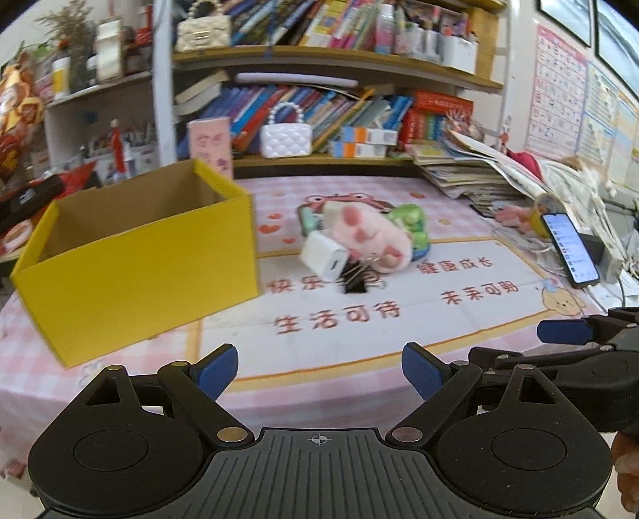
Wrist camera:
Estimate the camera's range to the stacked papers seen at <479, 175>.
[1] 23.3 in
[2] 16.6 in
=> 1
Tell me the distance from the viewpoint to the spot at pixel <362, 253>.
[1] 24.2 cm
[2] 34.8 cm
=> 2
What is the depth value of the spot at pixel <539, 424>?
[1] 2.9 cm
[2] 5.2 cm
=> 2
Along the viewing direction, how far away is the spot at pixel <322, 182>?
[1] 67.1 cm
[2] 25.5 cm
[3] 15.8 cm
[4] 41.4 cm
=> 1
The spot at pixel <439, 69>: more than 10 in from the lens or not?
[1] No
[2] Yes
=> 2
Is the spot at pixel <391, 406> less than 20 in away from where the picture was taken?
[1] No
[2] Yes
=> 2
